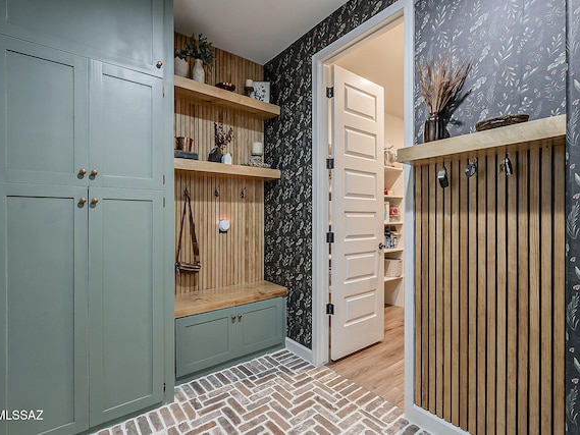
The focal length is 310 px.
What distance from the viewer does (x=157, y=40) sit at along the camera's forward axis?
197cm

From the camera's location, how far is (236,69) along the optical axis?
3006 mm

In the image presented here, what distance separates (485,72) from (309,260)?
1755 millimetres

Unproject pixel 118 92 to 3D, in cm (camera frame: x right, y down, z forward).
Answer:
(-103, -75, 180)

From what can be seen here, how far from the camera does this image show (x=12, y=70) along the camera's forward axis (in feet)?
4.90

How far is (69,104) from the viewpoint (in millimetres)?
1643

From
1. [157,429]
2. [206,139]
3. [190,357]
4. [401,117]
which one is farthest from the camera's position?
[401,117]

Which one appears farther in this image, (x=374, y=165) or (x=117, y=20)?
(x=374, y=165)

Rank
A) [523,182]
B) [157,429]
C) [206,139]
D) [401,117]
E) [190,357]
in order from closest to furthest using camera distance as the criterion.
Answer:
1. [523,182]
2. [157,429]
3. [190,357]
4. [206,139]
5. [401,117]

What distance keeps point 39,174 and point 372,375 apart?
2636mm

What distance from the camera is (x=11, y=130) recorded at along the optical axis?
1.49m

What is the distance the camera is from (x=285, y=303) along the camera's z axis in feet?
9.45

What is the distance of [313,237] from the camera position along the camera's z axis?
2.62 metres

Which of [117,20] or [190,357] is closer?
[117,20]

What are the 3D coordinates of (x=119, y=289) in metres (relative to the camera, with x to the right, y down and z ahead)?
(-1.03, 0.44, 1.82)

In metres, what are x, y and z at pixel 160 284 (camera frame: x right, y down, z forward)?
(-0.85, 0.44, 1.98)

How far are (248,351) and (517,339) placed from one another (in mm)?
1915

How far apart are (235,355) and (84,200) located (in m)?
1.67

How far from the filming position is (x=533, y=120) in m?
1.39

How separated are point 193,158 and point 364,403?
221 cm

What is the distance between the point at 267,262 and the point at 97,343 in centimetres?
171

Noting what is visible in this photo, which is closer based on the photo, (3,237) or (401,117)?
(3,237)

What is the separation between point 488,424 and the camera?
161cm
